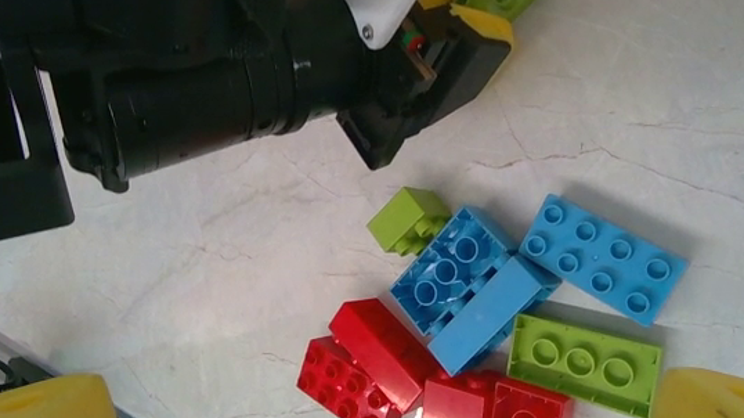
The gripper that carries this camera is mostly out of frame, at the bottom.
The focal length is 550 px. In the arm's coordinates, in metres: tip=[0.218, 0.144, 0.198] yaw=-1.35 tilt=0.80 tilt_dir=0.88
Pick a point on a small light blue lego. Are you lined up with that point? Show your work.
Small light blue lego: at (595, 255)
Going straight down, the gripper lands at: (601, 317)
Offset right in the image ≈ 0.003 m
Offset up in the image ≈ 0.028 m
Image right, in the arm's axes = (cos(yaw), sin(yaw)) = (cos(-1.35), sin(-1.35)) = (0.219, -0.976)
Image up, in the arm's axes = (-sin(yaw), cos(yaw)) = (0.976, 0.219)
Move = offset right × image right + offset up × image up = 0.003 × (0.219, -0.976) + 0.028 × (0.976, 0.219) = (0.028, 0.003) m
Goal = tip + move = (0.218, 0.144) + (0.028, 0.003) = (0.246, 0.147) m
Length of the move = √(0.028² + 0.003²) = 0.028 m
Lined up (within 0.02 m)? 0.028 ≥ 0.02, so no
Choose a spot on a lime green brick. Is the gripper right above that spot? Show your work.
Lime green brick: at (607, 371)
Going straight down, the gripper lands at: (601, 317)
Offset right in the image ≈ 0.003 m
Offset up in the image ≈ -0.023 m
Image right, in the arm's axes = (cos(yaw), sin(yaw)) = (cos(-1.35), sin(-1.35)) = (0.219, -0.976)
Image up, in the arm's axes = (-sin(yaw), cos(yaw)) = (0.976, 0.219)
Move = offset right × image right + offset up × image up = 0.003 × (0.219, -0.976) + (-0.023) × (0.976, 0.219) = (-0.022, -0.008) m
Goal = tip + move = (0.218, 0.144) + (-0.022, -0.008) = (0.196, 0.136) m
Length of the move = √((-0.022)² + (-0.008)²) = 0.023 m
Lined up (within 0.02 m)? 0.023 ≥ 0.02, so no
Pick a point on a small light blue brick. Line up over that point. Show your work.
Small light blue brick: at (522, 283)
Going straight down, the gripper lands at: (601, 317)
Offset right in the image ≈ -0.026 m
Offset up in the image ≈ 0.016 m
Image right, in the arm's axes = (cos(yaw), sin(yaw)) = (cos(-1.35), sin(-1.35)) = (0.219, -0.976)
Image up, in the arm's axes = (-sin(yaw), cos(yaw)) = (0.976, 0.219)
Move = offset right × image right + offset up × image up = -0.026 × (0.219, -0.976) + 0.016 × (0.976, 0.219) = (0.010, 0.029) m
Goal = tip + move = (0.218, 0.144) + (0.010, 0.029) = (0.228, 0.173) m
Length of the move = √(0.010² + 0.029²) = 0.031 m
Lined up to begin with (within 0.02 m)? 0.031 ≥ 0.02, so no
